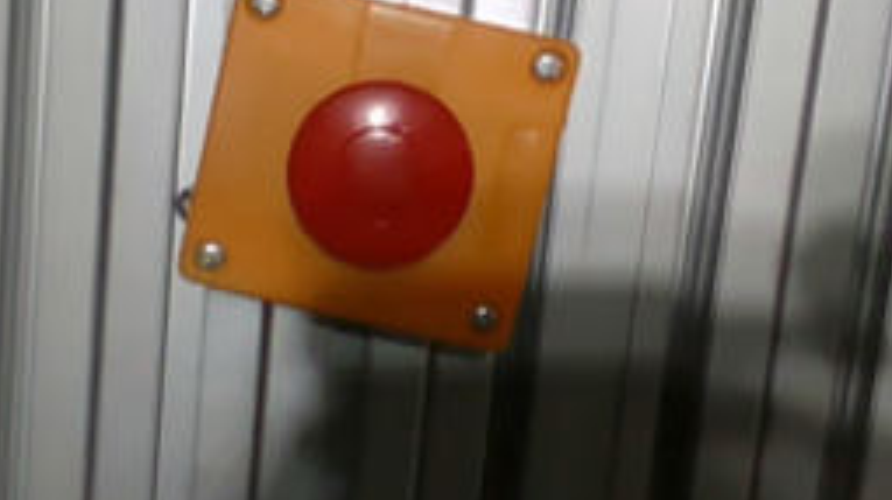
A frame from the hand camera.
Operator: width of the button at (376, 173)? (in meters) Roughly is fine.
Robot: Looks like 0.04 m.
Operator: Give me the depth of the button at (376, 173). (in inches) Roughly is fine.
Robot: Looks like 13 in.
